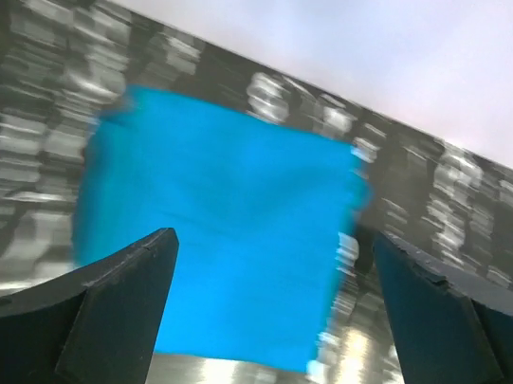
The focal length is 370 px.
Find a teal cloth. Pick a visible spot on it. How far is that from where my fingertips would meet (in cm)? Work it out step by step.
Where the fingertips would meet: pixel (274, 241), depth: about 14.9 cm
Teal cloth: pixel (257, 196), depth: about 35.5 cm
Ahead = object depth - fingertip depth = 35.5 - 14.9 = 20.6 cm
Right of the fingertips: about -1.9 cm
Down from the fingertips: about -1.6 cm
Distance = sqrt(ahead^2 + right^2 + down^2) = sqrt(20.6^2 + (-1.9)^2 + (-1.6)^2) = 20.7 cm
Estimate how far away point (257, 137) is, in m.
0.361
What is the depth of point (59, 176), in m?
0.314
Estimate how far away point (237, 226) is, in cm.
34.7
